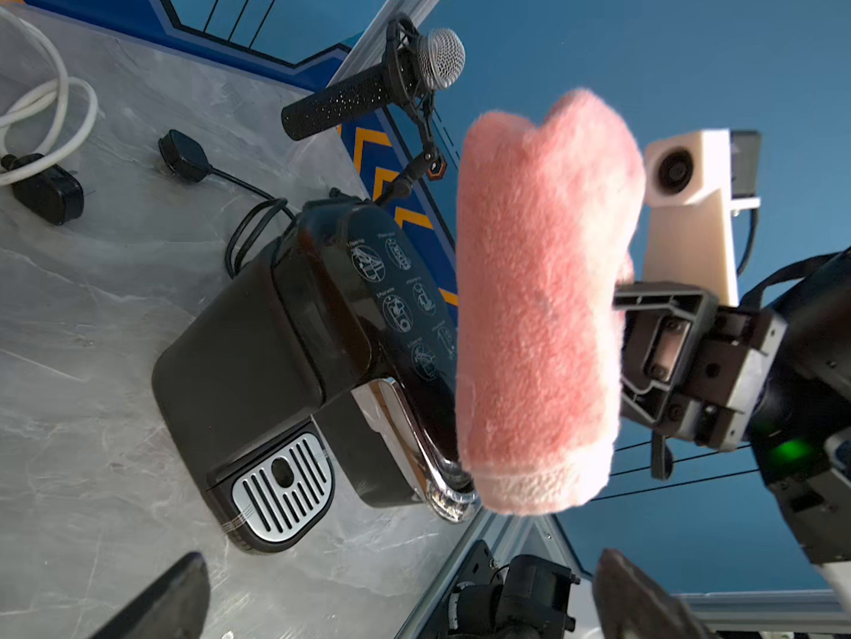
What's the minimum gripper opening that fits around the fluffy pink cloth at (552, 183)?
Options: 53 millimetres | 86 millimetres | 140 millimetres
53 millimetres
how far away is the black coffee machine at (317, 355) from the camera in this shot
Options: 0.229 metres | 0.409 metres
0.229 metres
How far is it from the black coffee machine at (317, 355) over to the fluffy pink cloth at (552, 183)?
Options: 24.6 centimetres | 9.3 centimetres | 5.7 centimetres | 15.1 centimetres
15.1 centimetres
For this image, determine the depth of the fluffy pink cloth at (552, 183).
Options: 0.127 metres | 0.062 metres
0.127 metres
